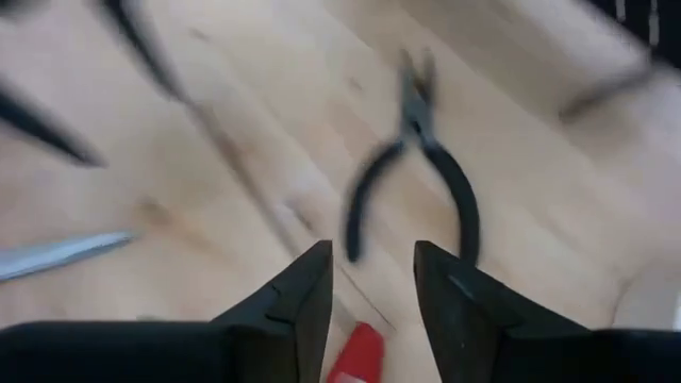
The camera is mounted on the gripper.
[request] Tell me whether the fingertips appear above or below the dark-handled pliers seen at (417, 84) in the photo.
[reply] Below
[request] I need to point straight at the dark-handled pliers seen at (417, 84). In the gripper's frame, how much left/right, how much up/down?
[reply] 4.0 cm to the right, 4.3 cm up
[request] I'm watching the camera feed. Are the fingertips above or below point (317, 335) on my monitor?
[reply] Above
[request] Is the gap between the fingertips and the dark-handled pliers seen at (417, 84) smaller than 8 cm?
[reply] No
